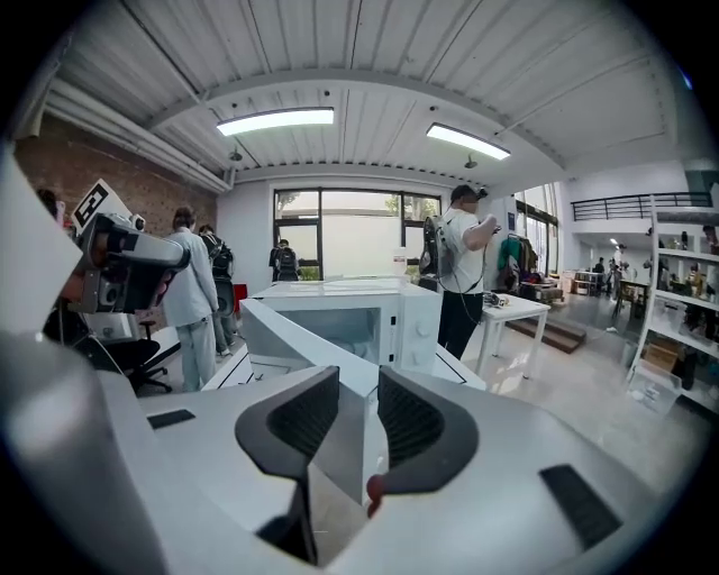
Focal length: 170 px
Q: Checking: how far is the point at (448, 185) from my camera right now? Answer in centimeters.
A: 307.7 cm
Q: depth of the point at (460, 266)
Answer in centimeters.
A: 107.4 cm
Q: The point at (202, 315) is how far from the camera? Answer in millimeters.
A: 1004 mm
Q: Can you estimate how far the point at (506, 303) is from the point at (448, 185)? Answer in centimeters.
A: 299.4 cm
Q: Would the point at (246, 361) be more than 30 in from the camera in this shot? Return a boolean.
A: False
